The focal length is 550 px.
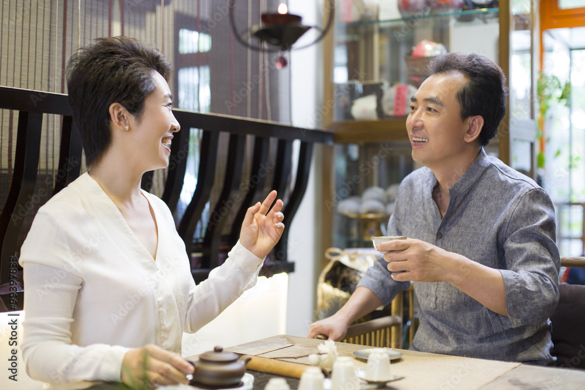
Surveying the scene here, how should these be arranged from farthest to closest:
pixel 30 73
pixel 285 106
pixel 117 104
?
pixel 285 106 → pixel 30 73 → pixel 117 104

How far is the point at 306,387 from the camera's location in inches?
42.8

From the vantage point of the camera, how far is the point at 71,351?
4.09 feet

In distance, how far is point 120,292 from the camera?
1.39 meters

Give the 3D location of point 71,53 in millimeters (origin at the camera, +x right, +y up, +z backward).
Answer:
(-807, 517, -2025)

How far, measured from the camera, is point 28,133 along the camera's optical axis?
177cm

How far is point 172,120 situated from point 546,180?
12.3 feet

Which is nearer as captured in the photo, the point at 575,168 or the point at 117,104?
the point at 117,104

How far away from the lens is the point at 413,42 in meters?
3.37

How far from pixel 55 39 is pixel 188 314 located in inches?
43.0

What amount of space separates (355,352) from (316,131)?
1913 millimetres

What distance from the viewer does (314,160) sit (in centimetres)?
352

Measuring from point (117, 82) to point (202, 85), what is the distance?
1155 mm

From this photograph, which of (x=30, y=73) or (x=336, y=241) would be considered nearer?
(x=30, y=73)

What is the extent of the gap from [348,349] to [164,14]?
1.67 m

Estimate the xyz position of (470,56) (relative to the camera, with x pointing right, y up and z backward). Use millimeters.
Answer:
(619, 482, -1927)

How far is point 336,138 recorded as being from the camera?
3451mm

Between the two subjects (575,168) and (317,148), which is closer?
(317,148)

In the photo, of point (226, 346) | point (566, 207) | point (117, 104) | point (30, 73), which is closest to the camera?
point (117, 104)

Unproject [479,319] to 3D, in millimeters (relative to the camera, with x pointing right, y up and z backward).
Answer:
(585, -389, -1730)

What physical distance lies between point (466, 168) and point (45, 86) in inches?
58.9

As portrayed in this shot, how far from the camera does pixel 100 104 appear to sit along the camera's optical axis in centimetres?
149

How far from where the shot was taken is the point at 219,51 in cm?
275
